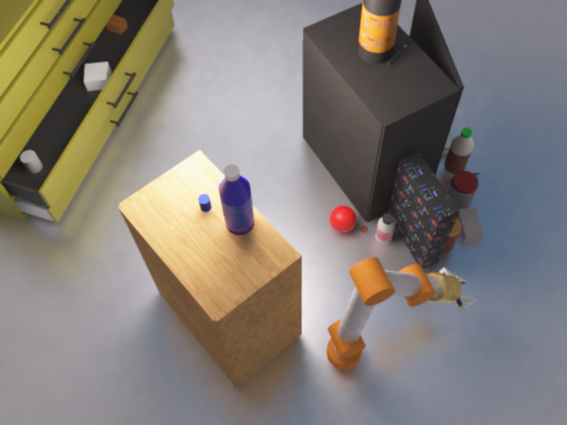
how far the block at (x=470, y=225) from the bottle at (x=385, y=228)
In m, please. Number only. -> 0.3
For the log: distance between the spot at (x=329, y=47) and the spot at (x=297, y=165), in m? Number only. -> 0.5
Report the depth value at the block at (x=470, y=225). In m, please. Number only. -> 1.9
